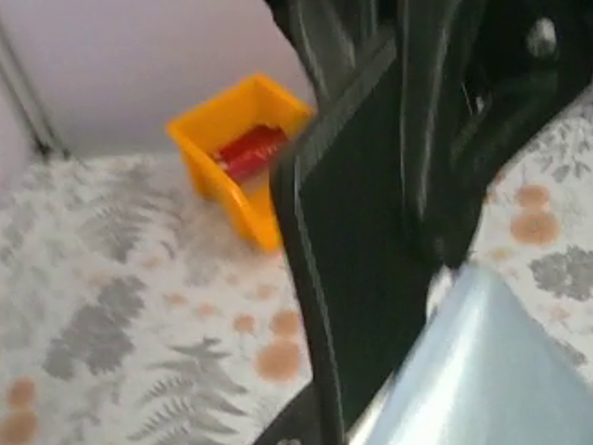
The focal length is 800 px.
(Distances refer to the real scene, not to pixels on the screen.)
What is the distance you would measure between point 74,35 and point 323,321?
83.5cm

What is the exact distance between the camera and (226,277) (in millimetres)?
749

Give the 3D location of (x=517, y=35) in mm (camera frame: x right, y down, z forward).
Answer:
(51, -44, 197)

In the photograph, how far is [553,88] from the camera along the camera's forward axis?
20.2 centimetres

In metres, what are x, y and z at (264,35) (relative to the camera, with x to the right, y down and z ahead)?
(-0.038, -0.202, 0.880)

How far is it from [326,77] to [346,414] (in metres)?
0.071

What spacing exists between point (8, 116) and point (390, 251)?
882mm

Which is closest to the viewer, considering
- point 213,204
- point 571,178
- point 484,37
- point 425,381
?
point 425,381

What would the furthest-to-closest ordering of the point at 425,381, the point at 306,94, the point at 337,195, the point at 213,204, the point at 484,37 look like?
1. the point at 306,94
2. the point at 213,204
3. the point at 484,37
4. the point at 425,381
5. the point at 337,195

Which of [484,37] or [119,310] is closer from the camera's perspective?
[484,37]

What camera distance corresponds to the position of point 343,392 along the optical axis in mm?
153

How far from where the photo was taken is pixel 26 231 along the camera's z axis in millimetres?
860

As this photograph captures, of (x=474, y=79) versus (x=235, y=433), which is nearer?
(x=474, y=79)

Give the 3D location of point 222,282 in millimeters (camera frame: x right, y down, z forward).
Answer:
(-71, 57, 745)

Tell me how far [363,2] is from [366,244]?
2.29 inches

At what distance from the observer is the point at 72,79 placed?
94.9 cm

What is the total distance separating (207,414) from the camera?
2.094 ft

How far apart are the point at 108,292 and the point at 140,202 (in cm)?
12.9

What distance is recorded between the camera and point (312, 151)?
14.2 centimetres

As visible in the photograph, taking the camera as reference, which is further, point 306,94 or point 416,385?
point 306,94

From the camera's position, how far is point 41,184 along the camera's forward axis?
920mm

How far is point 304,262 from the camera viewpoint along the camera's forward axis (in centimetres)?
14.2
